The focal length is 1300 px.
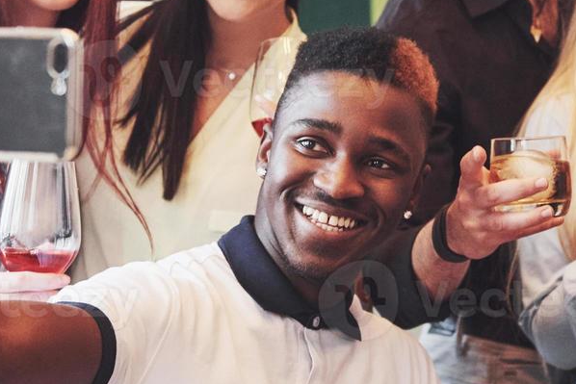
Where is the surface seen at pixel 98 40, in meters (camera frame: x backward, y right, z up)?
(-2.74, -0.39, 0.32)

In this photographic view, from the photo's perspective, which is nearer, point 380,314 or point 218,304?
point 218,304

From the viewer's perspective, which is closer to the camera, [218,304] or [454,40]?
[218,304]

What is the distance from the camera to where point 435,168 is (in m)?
2.54

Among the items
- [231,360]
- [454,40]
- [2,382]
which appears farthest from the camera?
[454,40]

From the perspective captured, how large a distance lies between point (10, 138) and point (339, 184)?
2.85 ft

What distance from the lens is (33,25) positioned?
269 cm

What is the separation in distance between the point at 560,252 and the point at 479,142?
36 centimetres

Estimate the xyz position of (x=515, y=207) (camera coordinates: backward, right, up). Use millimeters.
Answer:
(-2038, 360, -25)

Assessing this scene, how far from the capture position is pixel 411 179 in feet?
6.40

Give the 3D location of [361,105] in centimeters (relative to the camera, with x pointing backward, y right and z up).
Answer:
(-191, 11, 13)

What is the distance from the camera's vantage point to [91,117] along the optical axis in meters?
2.73

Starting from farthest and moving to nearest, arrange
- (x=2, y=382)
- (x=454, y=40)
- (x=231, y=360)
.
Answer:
1. (x=454, y=40)
2. (x=231, y=360)
3. (x=2, y=382)

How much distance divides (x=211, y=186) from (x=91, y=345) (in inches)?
42.6

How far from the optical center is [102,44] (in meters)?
2.75

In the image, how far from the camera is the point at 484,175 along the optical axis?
2.08 metres

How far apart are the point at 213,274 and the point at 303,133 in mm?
241

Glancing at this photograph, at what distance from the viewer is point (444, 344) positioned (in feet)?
8.51

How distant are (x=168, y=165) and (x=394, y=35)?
770mm

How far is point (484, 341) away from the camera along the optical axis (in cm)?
256

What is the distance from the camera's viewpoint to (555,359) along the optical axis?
234cm

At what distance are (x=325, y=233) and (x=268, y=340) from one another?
17 centimetres

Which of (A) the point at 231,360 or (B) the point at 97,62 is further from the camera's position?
(B) the point at 97,62
